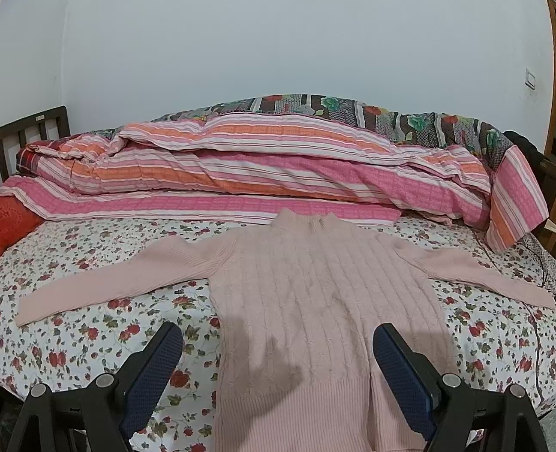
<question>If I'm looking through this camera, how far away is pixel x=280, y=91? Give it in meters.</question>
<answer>Around 0.806 meters.</answer>
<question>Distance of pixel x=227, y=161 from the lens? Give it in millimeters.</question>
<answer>I'd say 631 millimeters.</answer>
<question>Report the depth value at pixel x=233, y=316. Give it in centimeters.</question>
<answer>About 33.9 centimeters from the camera.</answer>
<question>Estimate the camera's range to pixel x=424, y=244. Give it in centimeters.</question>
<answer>Depth: 55.3 centimeters.</answer>
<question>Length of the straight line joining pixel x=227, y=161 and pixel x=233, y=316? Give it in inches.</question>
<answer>It's about 16.2 inches.</answer>
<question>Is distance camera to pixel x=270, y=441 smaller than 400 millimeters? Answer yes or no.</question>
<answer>yes</answer>
